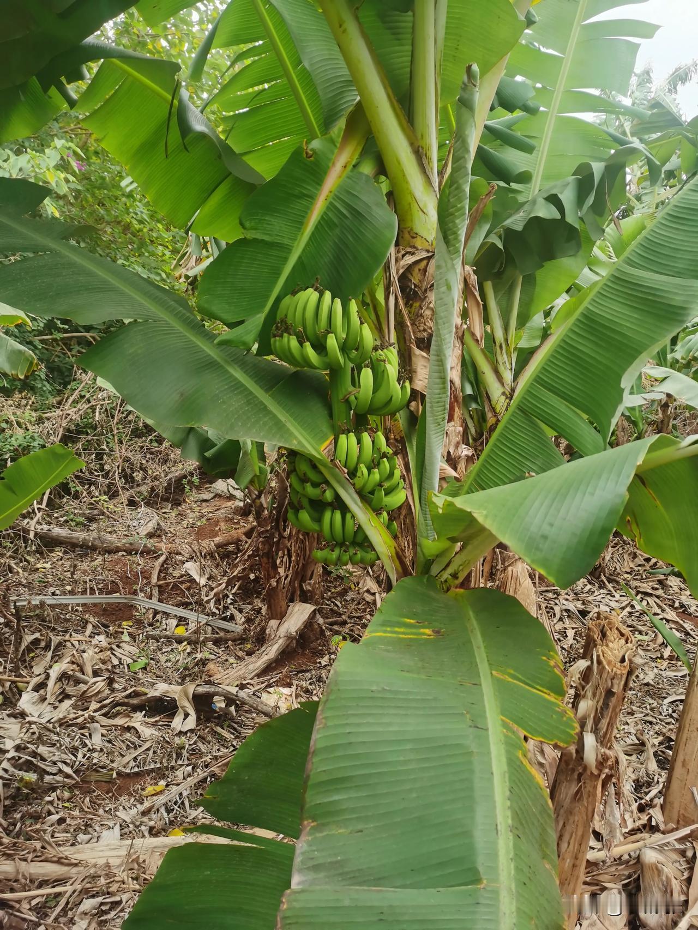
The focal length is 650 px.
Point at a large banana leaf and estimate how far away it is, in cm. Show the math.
Pixel: (301, 239)
Edge pixels: (215, 317), (369, 177)
Span in the image = √((369 − 215)² + (317 − 177)²) = 208 px
Physical span ≈ 55.3 cm
Distance = focal length × physical span ÷ span in the image = 650 × 55.3 ÷ 208 = 172.8 cm
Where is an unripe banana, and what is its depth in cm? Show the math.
Pixel: (311, 316)
Edge pixels: (310, 341), (312, 290)
Span in the image = √((312 − 310)² + (341 − 290)²) = 51 px
Physical span ≈ 12.4 cm
Distance = focal length × physical span ÷ span in the image = 650 × 12.4 ÷ 51 = 158.0 cm
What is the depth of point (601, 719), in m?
1.523
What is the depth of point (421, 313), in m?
1.713
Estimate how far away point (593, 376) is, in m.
1.719
